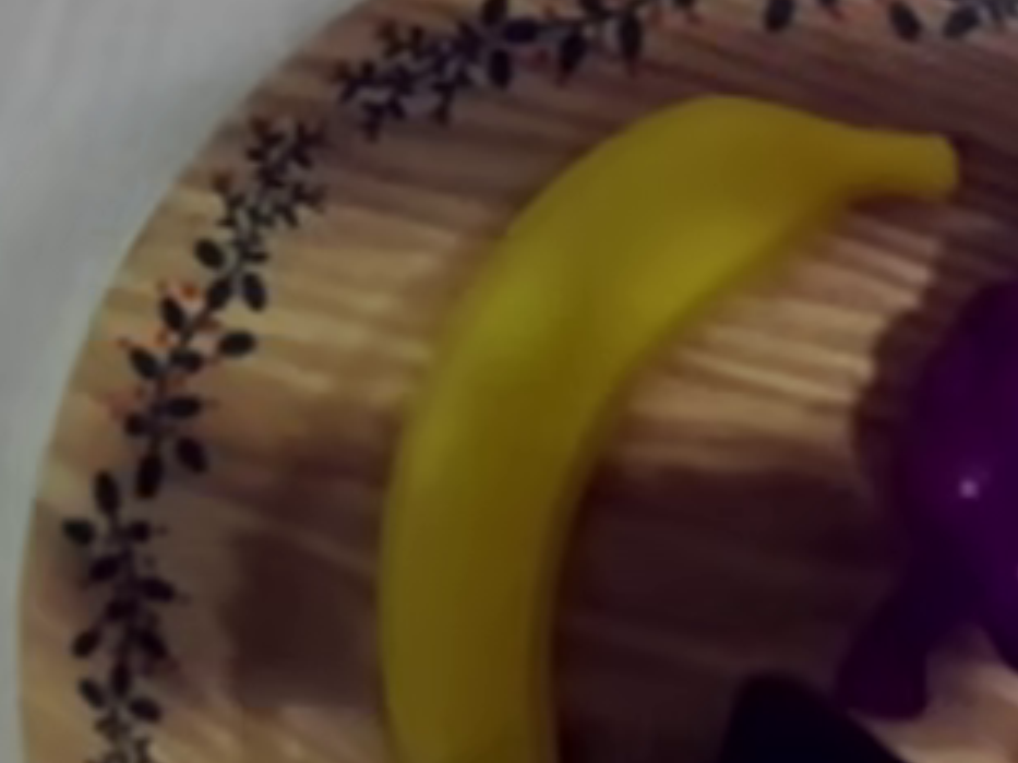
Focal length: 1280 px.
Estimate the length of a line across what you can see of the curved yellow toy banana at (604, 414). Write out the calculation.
Physical size ≈ 12.8 cm
Endpoints: (400, 761), (784, 109)
Apparent size = √((784 - 400)² + (761 - 109)²) = 757 px
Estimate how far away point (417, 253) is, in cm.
23.0
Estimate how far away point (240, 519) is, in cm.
24.2
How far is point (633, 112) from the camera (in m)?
0.216
